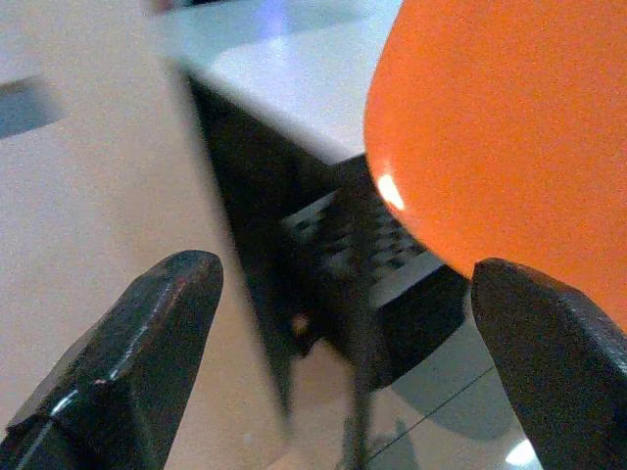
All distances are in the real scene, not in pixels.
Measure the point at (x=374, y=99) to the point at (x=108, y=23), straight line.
19.4 centimetres

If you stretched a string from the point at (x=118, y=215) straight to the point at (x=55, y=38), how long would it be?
14.6 centimetres

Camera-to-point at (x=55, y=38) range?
25.9 centimetres

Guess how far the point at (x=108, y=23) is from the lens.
26.8 centimetres

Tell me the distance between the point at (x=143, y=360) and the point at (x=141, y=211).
32.9 centimetres

